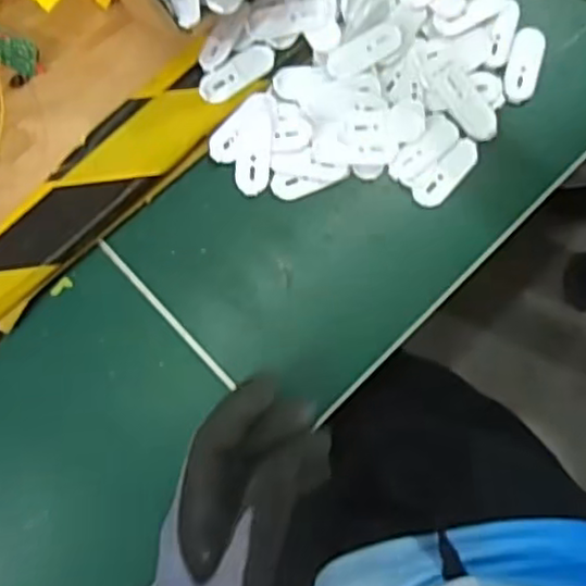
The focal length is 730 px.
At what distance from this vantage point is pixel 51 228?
16.39 inches

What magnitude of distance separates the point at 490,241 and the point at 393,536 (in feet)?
0.656

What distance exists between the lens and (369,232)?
0.434 m

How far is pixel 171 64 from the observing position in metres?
0.425

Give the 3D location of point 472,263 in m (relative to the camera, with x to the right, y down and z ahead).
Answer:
(0.105, -0.020, 0.437)

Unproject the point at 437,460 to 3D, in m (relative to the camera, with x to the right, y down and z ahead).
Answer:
(0.095, 0.108, 0.510)

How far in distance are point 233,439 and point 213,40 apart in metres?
0.232

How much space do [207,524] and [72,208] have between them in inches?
7.60

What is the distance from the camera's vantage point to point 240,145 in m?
0.429

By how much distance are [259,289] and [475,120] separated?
166 mm

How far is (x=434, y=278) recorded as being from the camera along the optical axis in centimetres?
43.4

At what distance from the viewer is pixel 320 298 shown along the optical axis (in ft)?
1.405

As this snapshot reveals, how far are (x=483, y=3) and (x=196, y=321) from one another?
262 millimetres

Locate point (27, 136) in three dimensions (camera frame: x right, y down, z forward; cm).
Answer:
(-15.7, -9.4, 41.7)

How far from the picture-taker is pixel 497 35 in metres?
0.448

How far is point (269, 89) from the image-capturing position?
43.2 cm

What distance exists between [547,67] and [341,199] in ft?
0.519

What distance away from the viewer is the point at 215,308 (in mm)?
423
